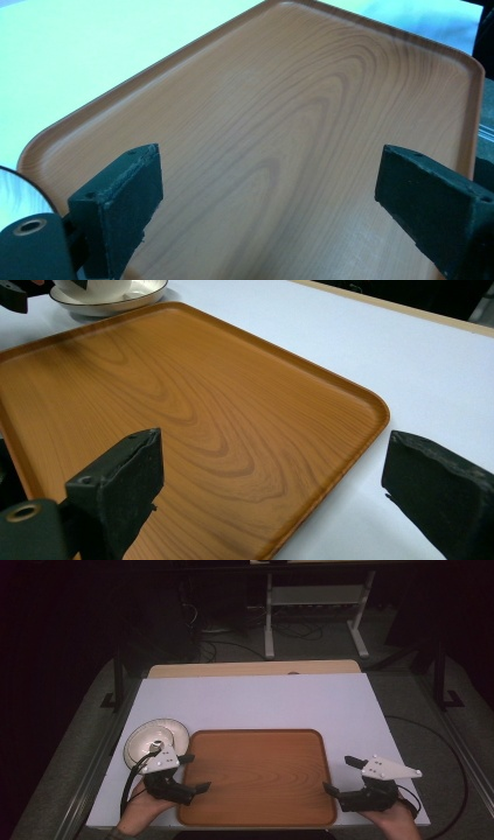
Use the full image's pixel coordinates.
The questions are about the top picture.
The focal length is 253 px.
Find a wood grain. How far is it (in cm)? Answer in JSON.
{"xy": [274, 145], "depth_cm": 19.5}
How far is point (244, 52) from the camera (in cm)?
27.4
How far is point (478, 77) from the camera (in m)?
0.267
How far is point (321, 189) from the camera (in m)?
0.174
